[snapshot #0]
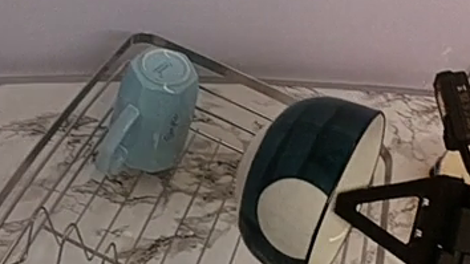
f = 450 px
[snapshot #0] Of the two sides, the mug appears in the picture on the left.
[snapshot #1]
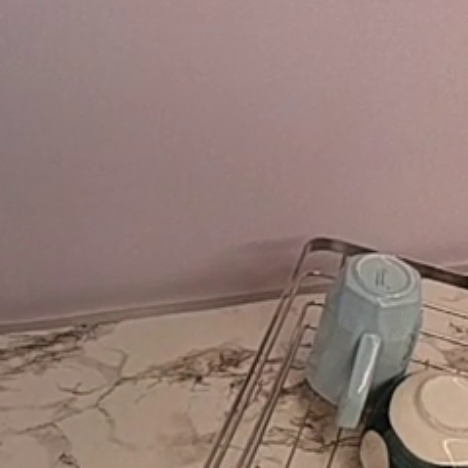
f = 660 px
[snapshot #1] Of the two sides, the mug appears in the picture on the right.
